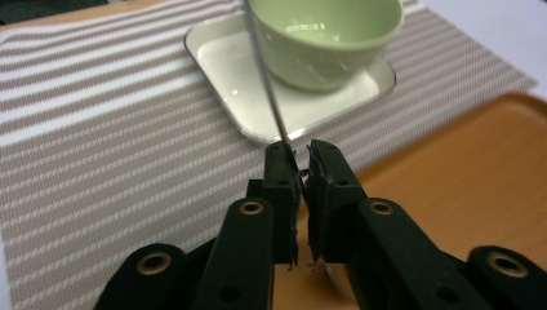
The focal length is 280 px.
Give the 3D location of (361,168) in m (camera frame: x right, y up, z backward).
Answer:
(0.061, -0.009, -0.195)

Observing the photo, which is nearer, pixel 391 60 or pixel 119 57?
pixel 119 57

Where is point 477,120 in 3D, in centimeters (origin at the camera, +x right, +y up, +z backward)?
(17.6, 3.0, -24.0)

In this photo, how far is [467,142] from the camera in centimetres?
22.6

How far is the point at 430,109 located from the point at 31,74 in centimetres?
34.3

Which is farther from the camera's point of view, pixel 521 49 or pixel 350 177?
pixel 521 49

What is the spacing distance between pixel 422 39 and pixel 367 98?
0.422 feet

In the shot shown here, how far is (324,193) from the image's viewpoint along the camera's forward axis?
0.250ft

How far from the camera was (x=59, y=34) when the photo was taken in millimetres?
272

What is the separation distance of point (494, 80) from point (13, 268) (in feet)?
1.339

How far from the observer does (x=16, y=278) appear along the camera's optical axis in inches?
6.00

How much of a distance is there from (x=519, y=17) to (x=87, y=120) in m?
0.492

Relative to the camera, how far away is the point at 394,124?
23.3 centimetres

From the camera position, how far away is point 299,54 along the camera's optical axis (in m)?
0.190

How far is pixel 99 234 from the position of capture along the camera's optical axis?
0.168 m

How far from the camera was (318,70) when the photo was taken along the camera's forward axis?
0.658ft

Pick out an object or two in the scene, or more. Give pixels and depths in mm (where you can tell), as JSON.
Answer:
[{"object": "striped placemat", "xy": [97, 129], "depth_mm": 209}, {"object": "green bowl", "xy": [323, 34], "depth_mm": 268}, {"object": "white square plate", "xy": [226, 66], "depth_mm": 253}, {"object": "spoon", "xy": [267, 84]}]

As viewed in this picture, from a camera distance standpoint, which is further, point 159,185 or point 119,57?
point 119,57
